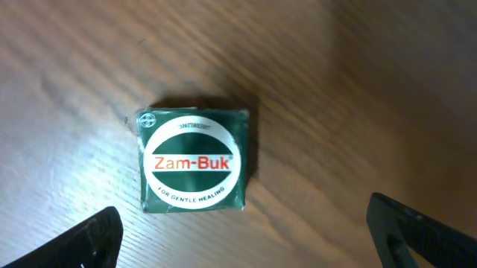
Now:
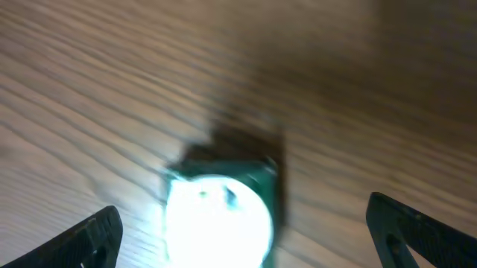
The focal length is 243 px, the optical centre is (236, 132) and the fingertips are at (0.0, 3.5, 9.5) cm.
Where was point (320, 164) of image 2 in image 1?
[283, 117]
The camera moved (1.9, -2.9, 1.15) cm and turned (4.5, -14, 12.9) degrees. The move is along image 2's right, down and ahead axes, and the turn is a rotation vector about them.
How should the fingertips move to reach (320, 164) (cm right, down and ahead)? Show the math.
Same point in image 1: (283, 117)
Lens distortion: small
Without the rotation = (283, 117) rotated by (-4.5, 14, -12.9) degrees = (345, 118)
Disparity in y = 118 - 164 = -46 px
Pixels from centre = 118 - 132 = -14 px
Depth = (focal length * move down - pixels from centre * move ahead) / disparity = (243 * (-2.9) - (-14) * 1.15) / (-46) = (-704.7 - (-16.1)) / (-46) = -688.6 / (-46) = 15.0 cm
Right of the camera = (x - centre x) * depth / focal length = (320 - 236) * 15.0 / 243 = 5.2 cm
Down from the camera = (y - centre y) * depth / focal length = (164 - 132) * 15.0 / 243 = 2.0 cm
Offset = (right, down, depth) - fingertips = (5.2, 2.0, 15.0) - (0.0, 3.5, 9.5) = (5.2, -1.5, 5.5) cm
Between the fingers? no
